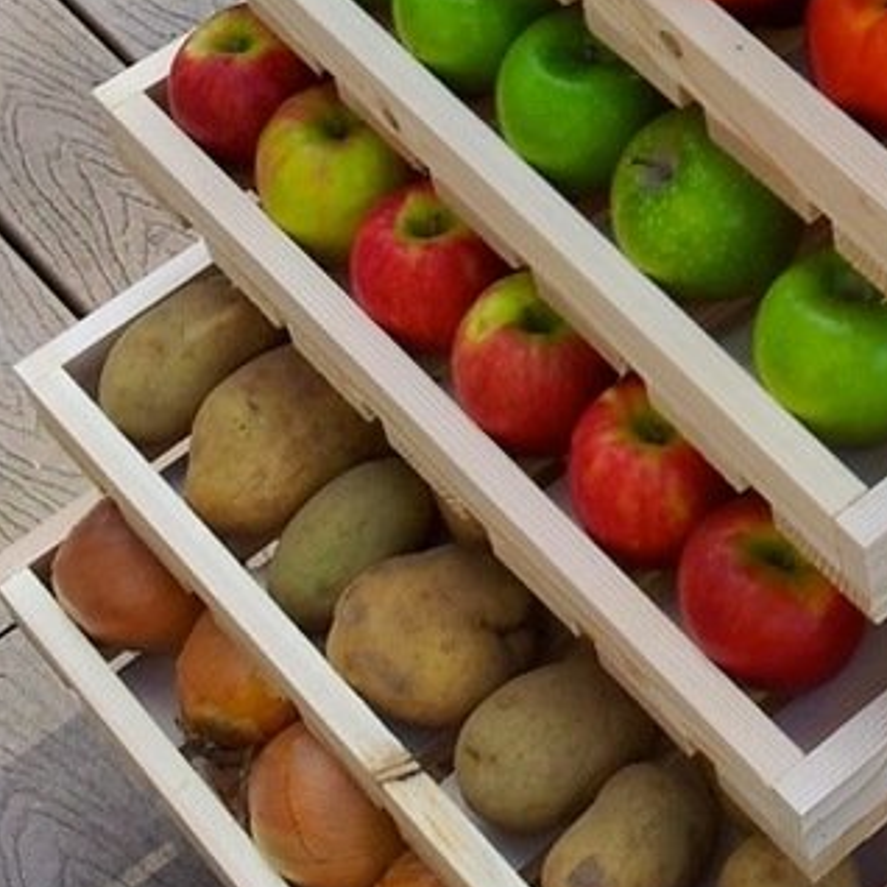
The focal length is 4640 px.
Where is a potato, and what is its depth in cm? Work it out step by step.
Position in the image: (433, 634)
Endpoints: (327, 656), (539, 612)
Apparent span = √((539 − 327)² + (656 − 612)²) = 217 px
True span ≈ 8.8 cm
Distance from the camera = focal length × true span ÷ apparent span = 4640 × 8.8 ÷ 217 = 188.2 cm
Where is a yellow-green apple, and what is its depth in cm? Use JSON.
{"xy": [843, 352], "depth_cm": 165.0}
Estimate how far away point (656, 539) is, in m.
1.771
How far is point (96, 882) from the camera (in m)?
2.137
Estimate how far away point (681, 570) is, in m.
1.749
